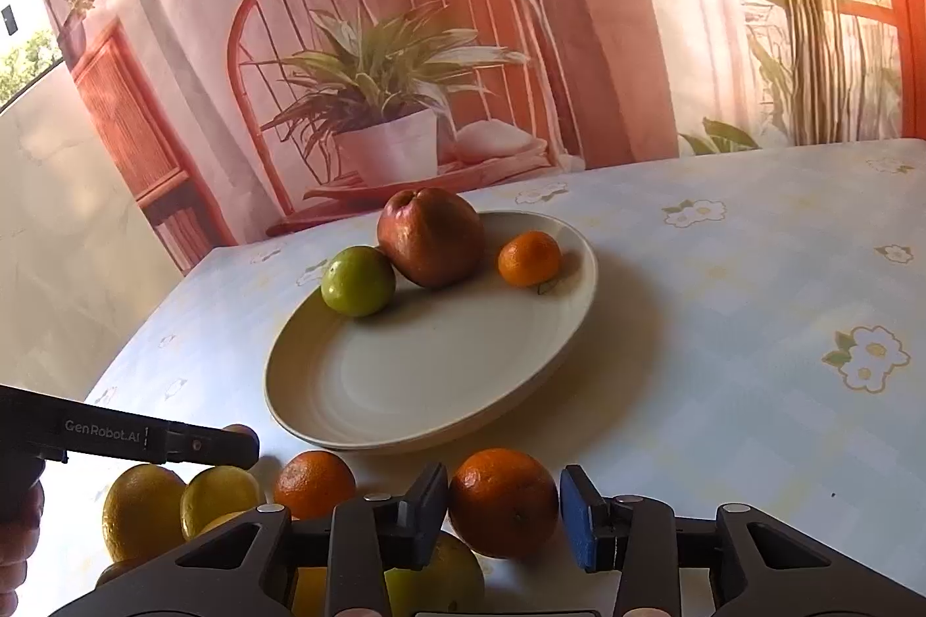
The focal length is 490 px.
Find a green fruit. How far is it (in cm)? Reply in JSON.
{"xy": [359, 279], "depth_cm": 29.5}
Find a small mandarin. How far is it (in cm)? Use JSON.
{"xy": [530, 258], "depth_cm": 26.5}
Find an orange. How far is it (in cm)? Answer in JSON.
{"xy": [504, 501], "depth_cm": 13.4}
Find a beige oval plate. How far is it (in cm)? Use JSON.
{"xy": [421, 376], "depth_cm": 25.9}
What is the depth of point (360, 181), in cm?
59.2
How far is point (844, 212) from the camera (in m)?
0.27
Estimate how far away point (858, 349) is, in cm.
18.9
